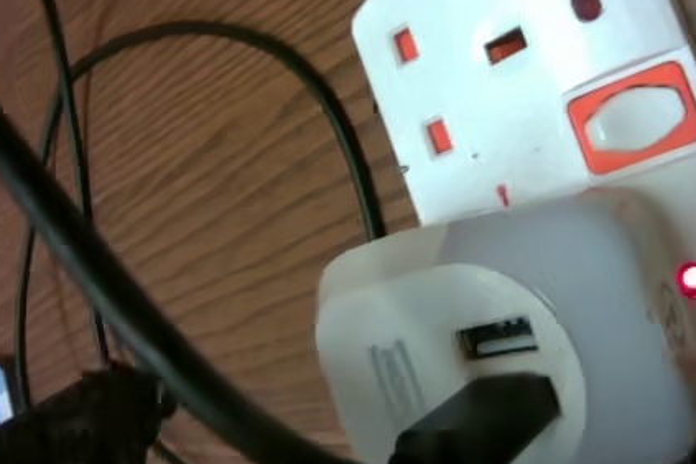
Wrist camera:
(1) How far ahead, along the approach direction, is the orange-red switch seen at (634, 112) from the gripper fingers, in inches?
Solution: 1.0 in
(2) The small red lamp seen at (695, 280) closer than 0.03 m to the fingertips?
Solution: No
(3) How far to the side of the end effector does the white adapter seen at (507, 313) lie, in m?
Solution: 0.013 m right
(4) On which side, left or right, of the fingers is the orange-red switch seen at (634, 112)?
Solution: Right
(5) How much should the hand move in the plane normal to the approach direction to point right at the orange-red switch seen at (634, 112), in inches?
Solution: 1.6 in right and 1.7 in up
